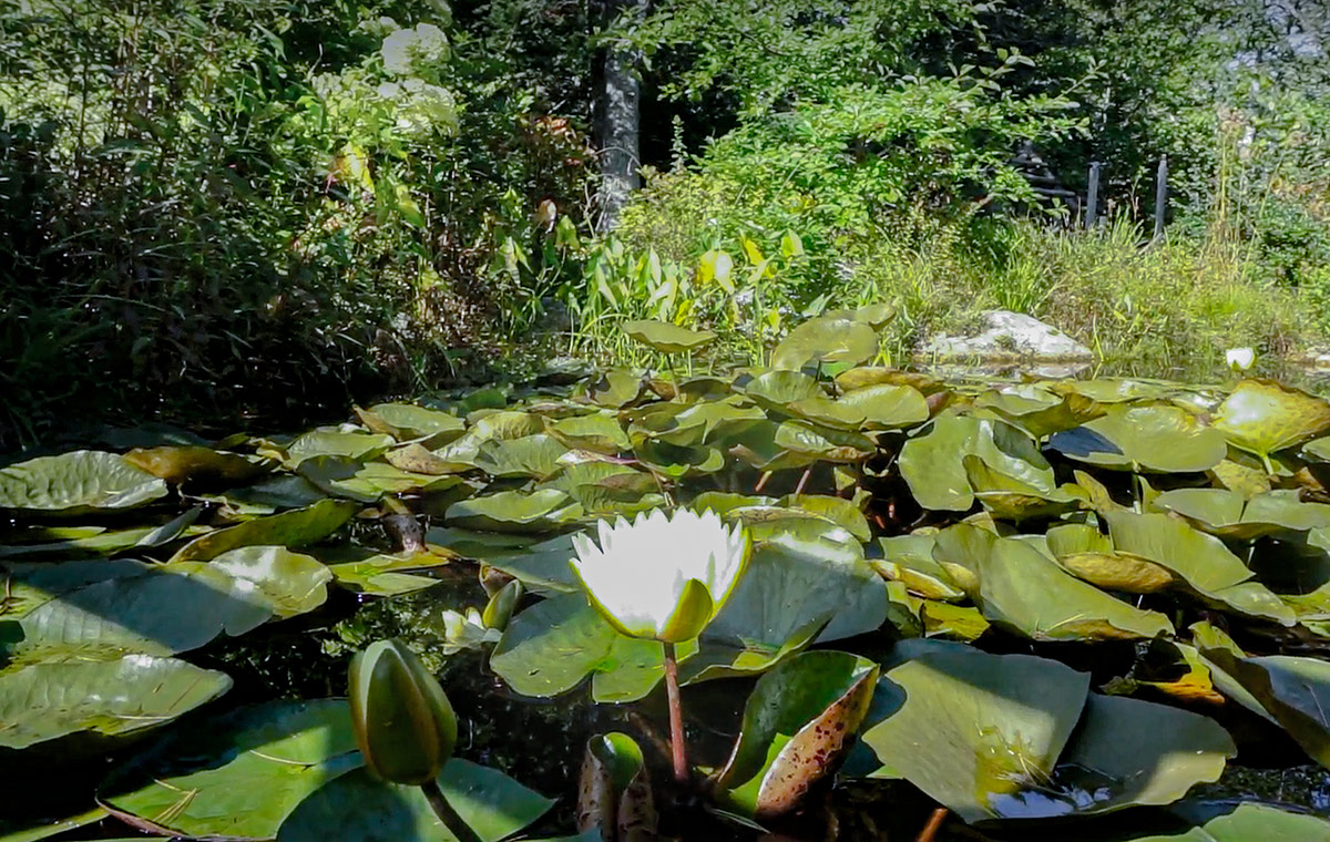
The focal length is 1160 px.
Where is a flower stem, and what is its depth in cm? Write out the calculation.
Position in the image: (674, 715)
Endpoints: (667, 644), (681, 782)
Apparent size = √((681 - 667)² + (782 - 644)²) = 139 px
Real size ≈ 7.8 cm
Distance from the camera = focal length × real size / apparent size = 1160 × 7.8 / 139 = 65.1 cm
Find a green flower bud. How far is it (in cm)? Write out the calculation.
Position in the image: (400, 715)
Endpoints: (375, 643), (423, 782)
Apparent size = √((423 - 375)² + (782 - 643)²) = 147 px
Real size ≈ 7.7 cm
Distance from the camera = focal length × real size / apparent size = 1160 × 7.7 / 147 = 60.8 cm
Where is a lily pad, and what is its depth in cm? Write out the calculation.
Position in the image: (186, 597)
Endpoints: (13, 650), (330, 574)
Apparent size = √((330 - 13)² + (650 - 574)²) = 326 px
Real size ≈ 24.3 cm
Distance from the camera = focal length × real size / apparent size = 1160 × 24.3 / 326 = 86.5 cm
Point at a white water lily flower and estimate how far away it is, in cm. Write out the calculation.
Position in the image: (661, 572)
Endpoints: (579, 581), (746, 562)
Apparent size = √((746 - 579)² + (581 - 562)²) = 168 px
Real size ≈ 9.1 cm
Distance from the camera = focal length × real size / apparent size = 1160 × 9.1 / 168 = 62.8 cm
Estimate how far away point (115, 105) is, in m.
1.785
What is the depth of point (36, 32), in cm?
168.0
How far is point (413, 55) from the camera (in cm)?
277.3
